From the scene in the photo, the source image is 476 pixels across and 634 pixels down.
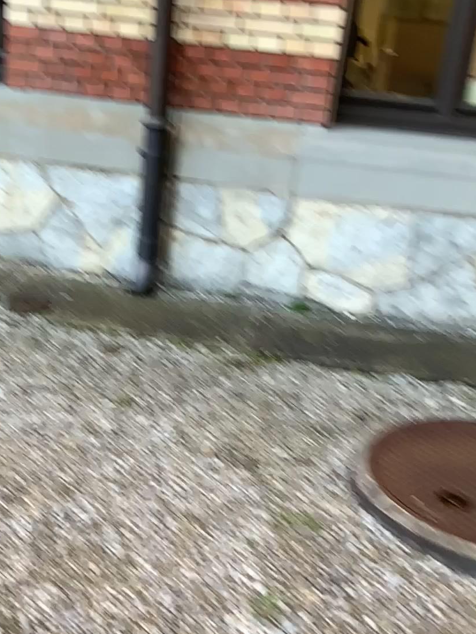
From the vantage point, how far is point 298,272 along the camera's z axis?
177 inches

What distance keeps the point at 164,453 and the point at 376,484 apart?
700mm

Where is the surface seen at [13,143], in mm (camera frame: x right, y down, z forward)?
(-1098, -848, 4480)

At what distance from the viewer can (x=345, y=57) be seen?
4.52m

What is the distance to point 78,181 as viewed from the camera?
177 inches

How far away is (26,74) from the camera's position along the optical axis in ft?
14.6

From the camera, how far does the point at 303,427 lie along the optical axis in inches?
130

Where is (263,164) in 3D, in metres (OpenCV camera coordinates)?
(0.12, -0.71, 4.34)

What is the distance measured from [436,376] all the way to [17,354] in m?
1.77

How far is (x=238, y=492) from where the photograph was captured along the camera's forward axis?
2.82 metres

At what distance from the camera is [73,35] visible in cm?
436

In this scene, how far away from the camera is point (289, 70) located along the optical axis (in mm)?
4291

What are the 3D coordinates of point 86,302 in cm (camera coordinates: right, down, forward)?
(-72, -7, 435)

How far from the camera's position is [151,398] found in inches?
134
